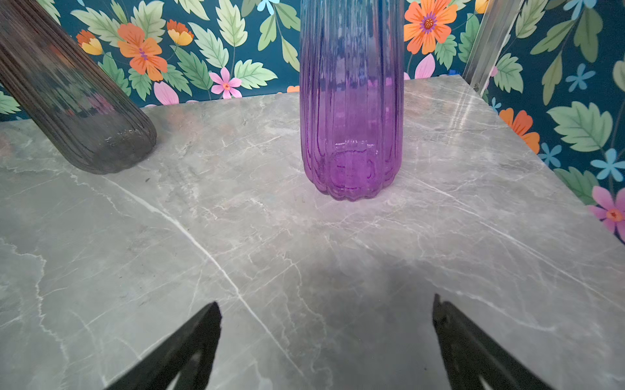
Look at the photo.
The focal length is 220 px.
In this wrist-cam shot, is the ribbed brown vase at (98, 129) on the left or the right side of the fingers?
The answer is left.
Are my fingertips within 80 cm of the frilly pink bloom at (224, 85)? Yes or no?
Yes
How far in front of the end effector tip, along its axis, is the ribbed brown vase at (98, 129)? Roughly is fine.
The ribbed brown vase at (98, 129) is 20 cm ahead.
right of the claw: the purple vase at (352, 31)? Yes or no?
Yes
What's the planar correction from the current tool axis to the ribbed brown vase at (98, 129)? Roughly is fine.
Aligning the claw with the ribbed brown vase at (98, 129) in the tool frame takes 27 cm left and 3 cm up.
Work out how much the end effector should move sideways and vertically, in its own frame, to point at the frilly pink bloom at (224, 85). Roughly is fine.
The alignment correction needed for the frilly pink bloom at (224, 85) in the tool frame is 19 cm left and 7 cm up.
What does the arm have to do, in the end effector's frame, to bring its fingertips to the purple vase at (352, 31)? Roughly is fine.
In the gripper's frame, the offset from the fingertips to the purple vase at (352, 31) is 2 cm right, 11 cm up and 11 cm forward.
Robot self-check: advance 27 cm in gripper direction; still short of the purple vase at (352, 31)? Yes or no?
No
